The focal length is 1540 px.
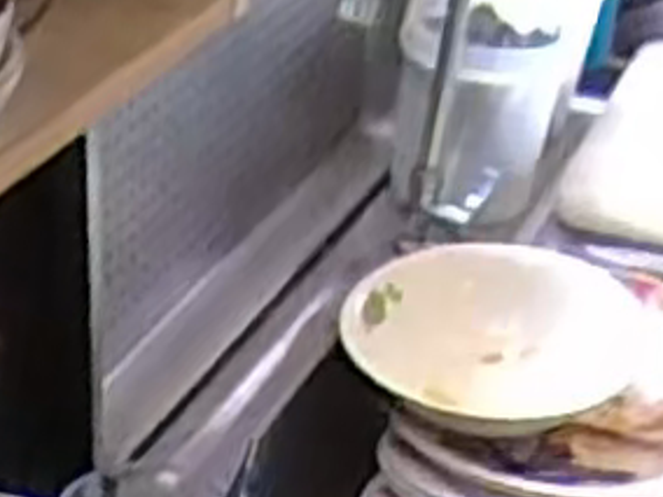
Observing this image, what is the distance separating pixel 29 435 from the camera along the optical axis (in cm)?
91.4

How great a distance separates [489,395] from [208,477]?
274 millimetres

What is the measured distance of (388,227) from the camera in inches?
49.51

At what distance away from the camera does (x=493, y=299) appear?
45.22 inches

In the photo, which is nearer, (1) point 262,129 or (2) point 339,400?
(2) point 339,400

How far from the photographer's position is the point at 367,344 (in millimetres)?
1114

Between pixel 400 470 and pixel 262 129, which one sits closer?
pixel 400 470

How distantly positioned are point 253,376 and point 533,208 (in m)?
0.33

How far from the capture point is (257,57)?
1.22 m

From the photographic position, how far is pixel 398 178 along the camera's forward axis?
124.1 centimetres

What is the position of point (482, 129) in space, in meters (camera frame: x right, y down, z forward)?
(0.115, -0.091, 1.207)

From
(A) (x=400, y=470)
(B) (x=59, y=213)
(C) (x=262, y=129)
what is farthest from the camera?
(C) (x=262, y=129)

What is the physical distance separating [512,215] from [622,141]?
19.5 centimetres

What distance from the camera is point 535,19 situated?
5.031ft

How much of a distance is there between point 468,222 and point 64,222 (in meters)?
0.49

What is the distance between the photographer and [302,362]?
1.11 meters

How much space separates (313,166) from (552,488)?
40.6cm

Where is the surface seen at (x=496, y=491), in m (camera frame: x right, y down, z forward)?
(0.111, 0.164, 1.036)

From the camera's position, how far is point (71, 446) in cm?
93.3

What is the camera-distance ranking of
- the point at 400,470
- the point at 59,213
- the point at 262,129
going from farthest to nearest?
1. the point at 262,129
2. the point at 400,470
3. the point at 59,213

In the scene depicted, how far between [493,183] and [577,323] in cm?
14.3

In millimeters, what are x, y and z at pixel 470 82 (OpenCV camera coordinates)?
(104, -124, 1179)

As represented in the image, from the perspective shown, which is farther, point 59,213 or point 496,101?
point 496,101
